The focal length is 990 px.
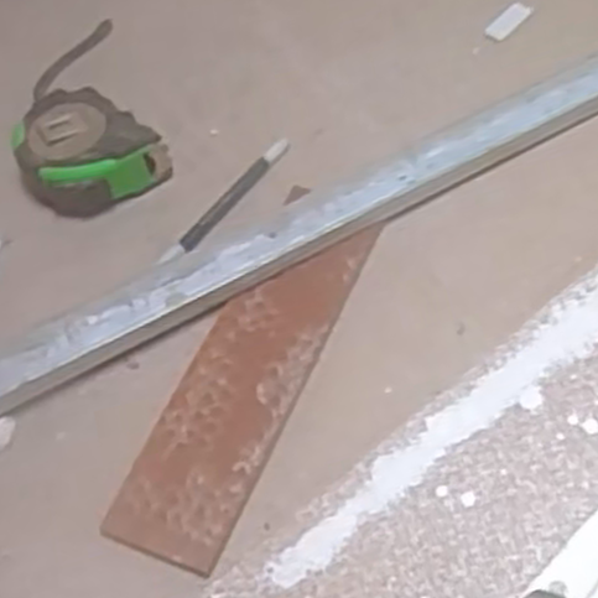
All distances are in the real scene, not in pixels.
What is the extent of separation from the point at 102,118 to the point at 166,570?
299mm

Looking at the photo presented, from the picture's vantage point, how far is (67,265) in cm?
66.6

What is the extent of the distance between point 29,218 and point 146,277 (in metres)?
0.12

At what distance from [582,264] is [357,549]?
22.2cm

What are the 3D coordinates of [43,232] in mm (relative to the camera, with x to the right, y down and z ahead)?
(-171, -46, 683)

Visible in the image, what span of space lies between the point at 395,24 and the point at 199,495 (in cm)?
38.6

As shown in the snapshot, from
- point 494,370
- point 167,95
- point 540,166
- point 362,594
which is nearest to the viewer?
point 362,594

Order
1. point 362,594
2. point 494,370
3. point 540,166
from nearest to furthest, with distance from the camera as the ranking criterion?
point 362,594 < point 494,370 < point 540,166

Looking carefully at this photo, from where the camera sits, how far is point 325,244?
625 mm

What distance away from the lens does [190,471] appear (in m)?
0.56

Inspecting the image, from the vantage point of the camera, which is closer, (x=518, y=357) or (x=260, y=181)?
(x=518, y=357)

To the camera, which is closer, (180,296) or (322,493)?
(322,493)

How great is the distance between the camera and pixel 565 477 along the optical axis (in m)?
0.53

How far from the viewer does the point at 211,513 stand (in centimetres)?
54.7

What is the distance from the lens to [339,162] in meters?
0.68

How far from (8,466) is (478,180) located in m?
0.34

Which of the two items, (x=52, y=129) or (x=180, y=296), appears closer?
(x=180, y=296)

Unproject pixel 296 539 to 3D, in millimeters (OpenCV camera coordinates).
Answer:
(0, 124, 532)

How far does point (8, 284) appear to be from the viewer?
666mm

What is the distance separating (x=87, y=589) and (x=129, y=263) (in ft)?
0.67

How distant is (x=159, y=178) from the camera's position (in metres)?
0.69

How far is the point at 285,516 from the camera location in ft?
1.79

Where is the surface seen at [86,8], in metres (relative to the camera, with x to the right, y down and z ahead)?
(-0.169, -0.231, 0.787)
